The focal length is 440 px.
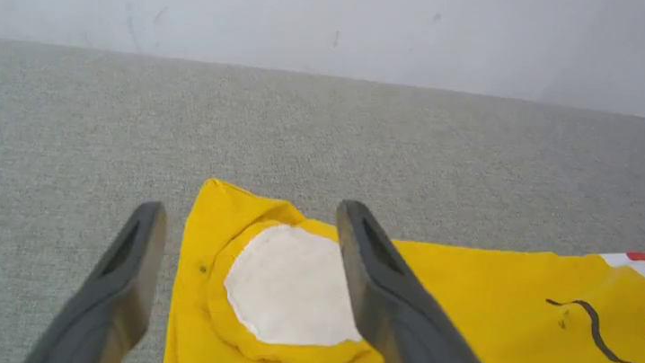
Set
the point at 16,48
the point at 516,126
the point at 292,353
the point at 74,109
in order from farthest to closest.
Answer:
the point at 516,126 → the point at 16,48 → the point at 74,109 → the point at 292,353

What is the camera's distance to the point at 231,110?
34.7 cm

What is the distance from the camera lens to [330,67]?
0.619 meters

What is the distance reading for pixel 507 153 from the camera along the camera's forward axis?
15.40 inches

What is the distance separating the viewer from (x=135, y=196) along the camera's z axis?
0.243 meters

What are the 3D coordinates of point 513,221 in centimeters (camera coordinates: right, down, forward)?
(12.8, 2.7, 31.3)

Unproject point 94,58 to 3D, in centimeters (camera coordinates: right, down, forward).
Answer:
(-20.7, -11.2, 37.6)

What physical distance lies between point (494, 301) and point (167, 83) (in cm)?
29.7

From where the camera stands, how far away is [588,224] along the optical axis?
0.337 meters

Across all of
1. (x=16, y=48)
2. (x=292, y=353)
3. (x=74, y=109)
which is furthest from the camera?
(x=16, y=48)

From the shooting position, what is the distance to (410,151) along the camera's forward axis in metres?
0.355

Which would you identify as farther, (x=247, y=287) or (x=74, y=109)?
(x=74, y=109)

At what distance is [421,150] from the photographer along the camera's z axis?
1.186 feet

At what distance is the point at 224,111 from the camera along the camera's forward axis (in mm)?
341

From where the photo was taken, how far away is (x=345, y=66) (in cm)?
62.1

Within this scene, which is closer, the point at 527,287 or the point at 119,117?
the point at 527,287

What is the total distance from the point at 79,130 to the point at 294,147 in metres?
0.150

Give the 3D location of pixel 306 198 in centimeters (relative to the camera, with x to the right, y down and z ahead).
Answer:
(-1.0, 1.1, 27.8)

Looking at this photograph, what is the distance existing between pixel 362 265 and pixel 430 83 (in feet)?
2.009

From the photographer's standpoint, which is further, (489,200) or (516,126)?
(516,126)

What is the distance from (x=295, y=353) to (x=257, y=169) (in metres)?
0.138

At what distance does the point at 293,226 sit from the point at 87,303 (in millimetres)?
157

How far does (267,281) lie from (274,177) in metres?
0.099
